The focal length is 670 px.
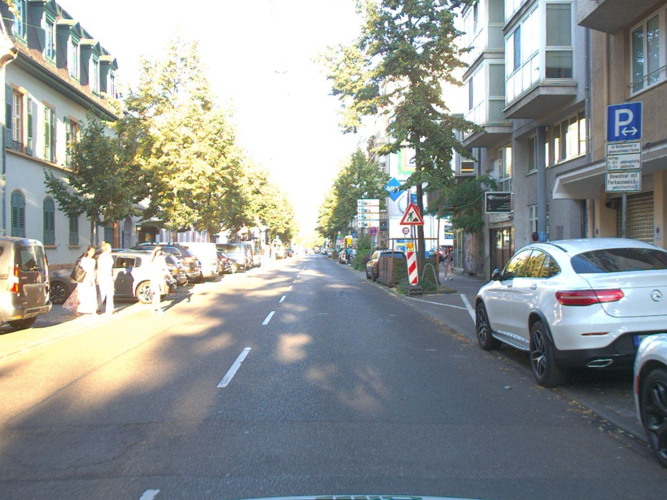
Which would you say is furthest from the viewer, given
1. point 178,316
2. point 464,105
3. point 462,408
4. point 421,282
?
point 464,105

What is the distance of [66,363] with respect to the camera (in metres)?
9.65

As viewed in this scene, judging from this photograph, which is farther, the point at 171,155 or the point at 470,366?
the point at 171,155

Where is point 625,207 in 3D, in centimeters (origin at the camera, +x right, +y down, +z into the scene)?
(783, -108, 1806)

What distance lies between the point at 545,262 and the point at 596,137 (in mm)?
11398

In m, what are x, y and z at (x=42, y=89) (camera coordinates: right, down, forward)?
(-12.92, -6.78, 29.81)

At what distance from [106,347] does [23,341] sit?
2.13m

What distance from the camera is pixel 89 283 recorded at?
1598 centimetres

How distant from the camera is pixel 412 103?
22312 mm

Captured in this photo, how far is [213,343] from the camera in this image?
1094cm

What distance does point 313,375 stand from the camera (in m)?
8.22

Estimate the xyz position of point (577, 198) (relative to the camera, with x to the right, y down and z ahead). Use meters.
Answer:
(6.41, -1.30, 17.72)

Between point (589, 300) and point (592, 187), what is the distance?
37.6ft

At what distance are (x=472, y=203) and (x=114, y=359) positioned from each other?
22675 mm

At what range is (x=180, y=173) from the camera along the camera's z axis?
33940mm

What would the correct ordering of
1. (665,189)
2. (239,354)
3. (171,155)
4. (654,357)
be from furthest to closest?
1. (171,155)
2. (665,189)
3. (239,354)
4. (654,357)

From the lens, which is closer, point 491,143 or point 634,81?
point 634,81

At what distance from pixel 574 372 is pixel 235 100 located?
3096cm

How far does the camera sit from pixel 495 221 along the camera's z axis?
2918 centimetres

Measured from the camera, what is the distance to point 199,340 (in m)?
11.5

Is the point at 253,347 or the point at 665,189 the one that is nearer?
the point at 253,347

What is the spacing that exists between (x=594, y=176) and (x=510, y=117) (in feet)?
25.1

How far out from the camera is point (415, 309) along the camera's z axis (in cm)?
1762
